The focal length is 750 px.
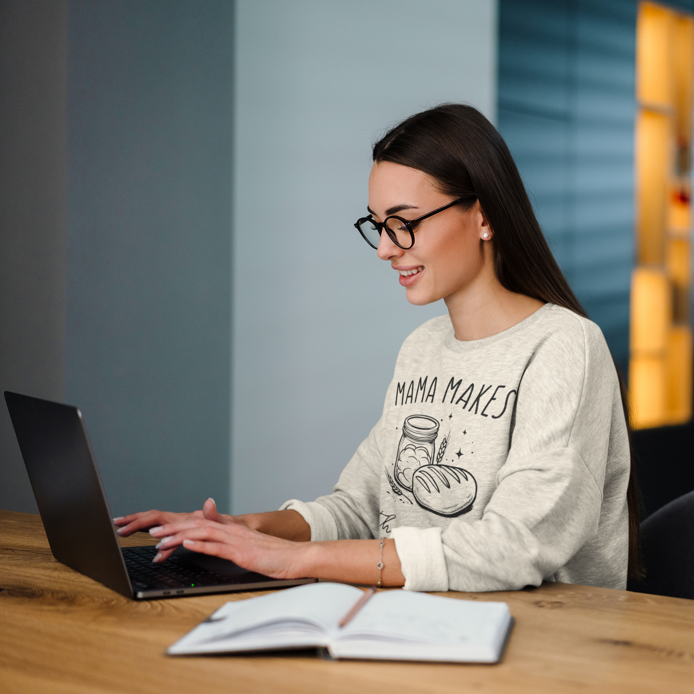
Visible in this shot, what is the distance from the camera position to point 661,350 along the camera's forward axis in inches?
165

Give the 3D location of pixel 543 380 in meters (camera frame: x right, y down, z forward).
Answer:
(0.30, 0.05, 1.15)

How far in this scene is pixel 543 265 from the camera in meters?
1.31

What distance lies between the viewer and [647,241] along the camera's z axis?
4.13 m

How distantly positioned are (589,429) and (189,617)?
0.63 metres

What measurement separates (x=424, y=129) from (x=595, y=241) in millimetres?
2701

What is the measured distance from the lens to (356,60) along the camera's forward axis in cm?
275

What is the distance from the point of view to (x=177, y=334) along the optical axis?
7.33ft

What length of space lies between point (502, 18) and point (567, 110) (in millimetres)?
583

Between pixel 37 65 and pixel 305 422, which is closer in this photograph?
pixel 37 65

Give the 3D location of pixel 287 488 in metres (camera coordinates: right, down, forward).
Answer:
(-0.21, 0.49, 2.62)

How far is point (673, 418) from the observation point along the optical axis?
4.29 m

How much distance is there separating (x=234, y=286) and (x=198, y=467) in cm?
59

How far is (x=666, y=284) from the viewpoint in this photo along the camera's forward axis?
419cm

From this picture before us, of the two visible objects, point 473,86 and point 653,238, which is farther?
point 653,238

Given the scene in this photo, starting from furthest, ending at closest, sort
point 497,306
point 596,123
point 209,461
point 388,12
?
point 596,123
point 388,12
point 209,461
point 497,306

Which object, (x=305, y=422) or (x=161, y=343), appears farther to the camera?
(x=305, y=422)

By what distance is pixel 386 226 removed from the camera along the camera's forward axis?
1287 millimetres

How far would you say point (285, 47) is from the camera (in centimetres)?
259

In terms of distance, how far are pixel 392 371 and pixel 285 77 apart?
111 centimetres

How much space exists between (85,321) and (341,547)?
1178mm

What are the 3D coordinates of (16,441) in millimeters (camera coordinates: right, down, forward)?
(-839, 239, 1906)

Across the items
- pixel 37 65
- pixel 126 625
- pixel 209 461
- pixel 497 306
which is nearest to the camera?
pixel 126 625
